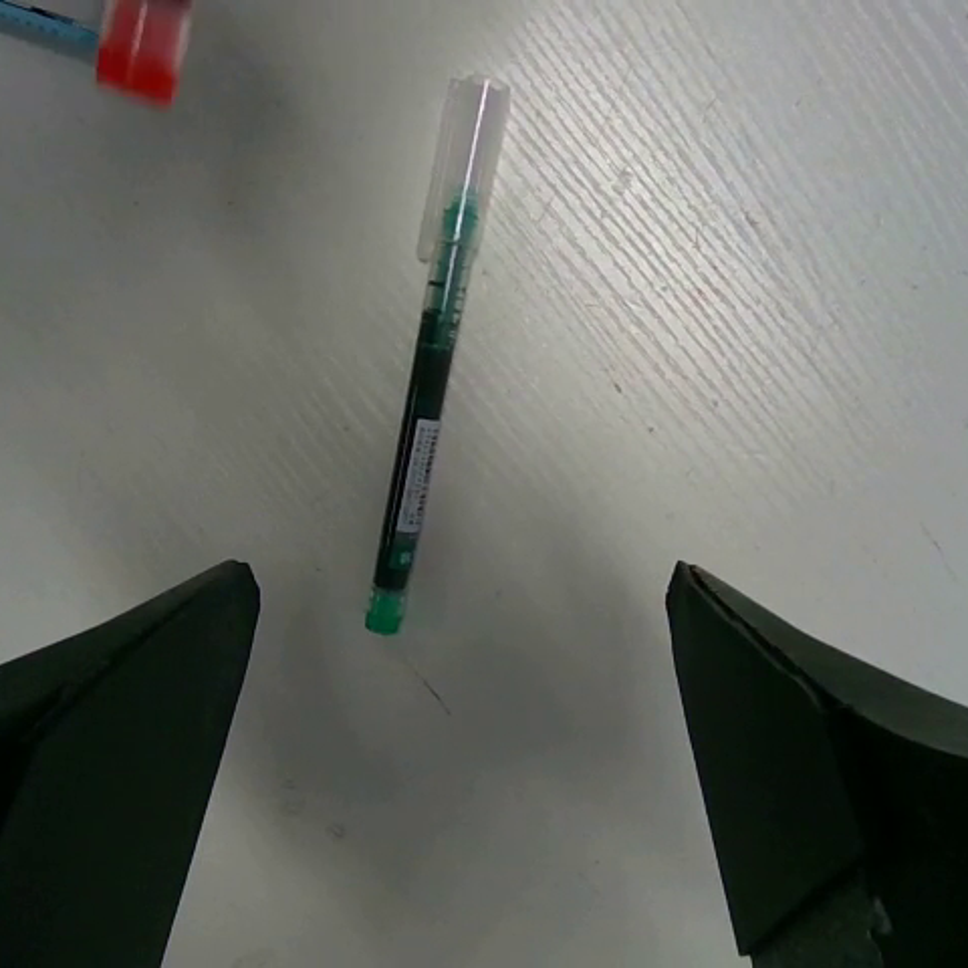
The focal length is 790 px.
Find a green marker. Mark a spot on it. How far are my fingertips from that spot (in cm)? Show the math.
Where the fingertips would meet: pixel (461, 584), depth ≈ 14.9 cm
Green marker: pixel (474, 119), depth ≈ 19.5 cm
Forward = object depth − fingertip depth = 19.5 − 14.9 = 4.6 cm
Right of the fingertips ≈ 0.1 cm
Down from the fingertips ≈ -11.0 cm
Straight-line distance = √(forward² + right² + down²) = √(4.6² + 0.1² + (-11.0)²) = 11.9 cm
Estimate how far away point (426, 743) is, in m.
0.222
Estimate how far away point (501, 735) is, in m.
0.220
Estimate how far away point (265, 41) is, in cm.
19.5
